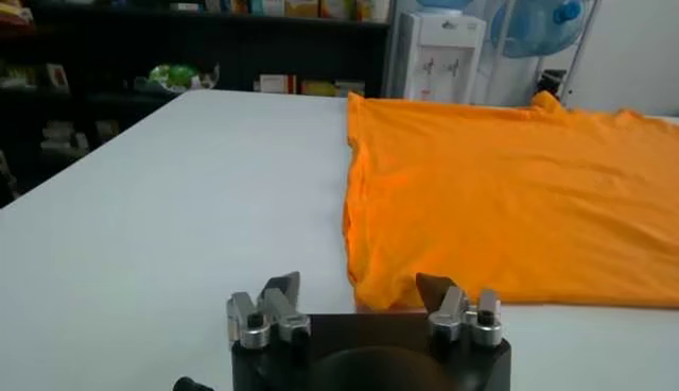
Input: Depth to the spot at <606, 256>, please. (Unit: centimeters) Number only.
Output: 26.4
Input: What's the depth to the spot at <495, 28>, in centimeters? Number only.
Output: 152.6
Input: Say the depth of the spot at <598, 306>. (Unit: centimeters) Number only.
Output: 22.6
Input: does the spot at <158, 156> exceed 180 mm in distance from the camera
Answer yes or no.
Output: yes
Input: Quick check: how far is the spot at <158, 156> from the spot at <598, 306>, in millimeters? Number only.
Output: 413
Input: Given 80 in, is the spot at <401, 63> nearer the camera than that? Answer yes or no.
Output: yes
